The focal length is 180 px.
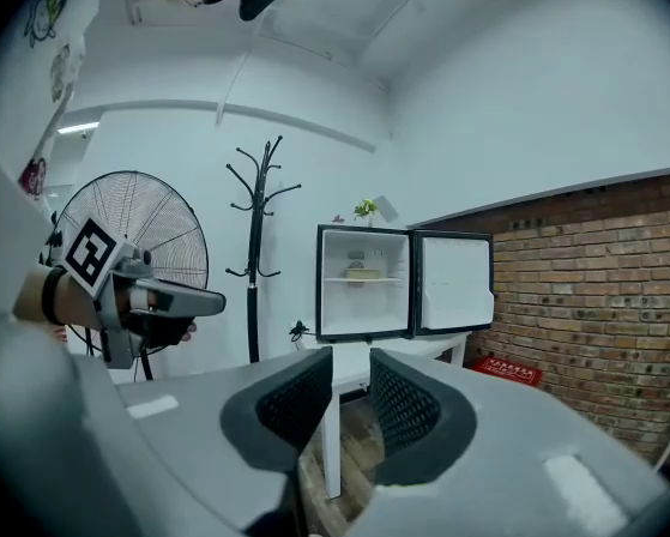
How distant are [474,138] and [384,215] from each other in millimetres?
803

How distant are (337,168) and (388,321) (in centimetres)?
111.8

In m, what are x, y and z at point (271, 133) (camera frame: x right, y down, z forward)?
(-0.454, -0.919, 1.038)

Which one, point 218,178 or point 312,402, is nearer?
point 312,402

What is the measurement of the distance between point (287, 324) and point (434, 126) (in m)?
1.72

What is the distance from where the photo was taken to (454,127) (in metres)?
0.84

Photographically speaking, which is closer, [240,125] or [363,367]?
[363,367]

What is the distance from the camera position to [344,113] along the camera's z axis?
3.977 ft

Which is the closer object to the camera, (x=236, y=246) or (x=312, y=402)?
(x=312, y=402)

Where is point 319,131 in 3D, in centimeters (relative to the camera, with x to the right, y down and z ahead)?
(-13.6, -104.3, 117.3)

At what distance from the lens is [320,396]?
9.3 cm

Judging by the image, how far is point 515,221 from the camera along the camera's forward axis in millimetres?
703

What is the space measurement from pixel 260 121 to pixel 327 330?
1.39 meters

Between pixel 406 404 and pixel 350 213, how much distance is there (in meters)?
1.28

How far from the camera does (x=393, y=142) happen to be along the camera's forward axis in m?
1.38

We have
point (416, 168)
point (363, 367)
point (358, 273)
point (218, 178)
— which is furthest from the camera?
point (416, 168)

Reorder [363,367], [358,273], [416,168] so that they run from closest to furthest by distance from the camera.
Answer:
1. [363,367]
2. [358,273]
3. [416,168]

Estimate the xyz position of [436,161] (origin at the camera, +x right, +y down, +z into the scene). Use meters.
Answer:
(0.696, -0.745, 1.017)

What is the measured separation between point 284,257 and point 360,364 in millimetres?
772

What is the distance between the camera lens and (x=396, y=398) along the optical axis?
0.235 feet

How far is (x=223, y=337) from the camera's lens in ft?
3.06

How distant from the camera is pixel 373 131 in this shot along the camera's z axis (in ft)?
4.35

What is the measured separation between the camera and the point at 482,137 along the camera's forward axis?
0.69m
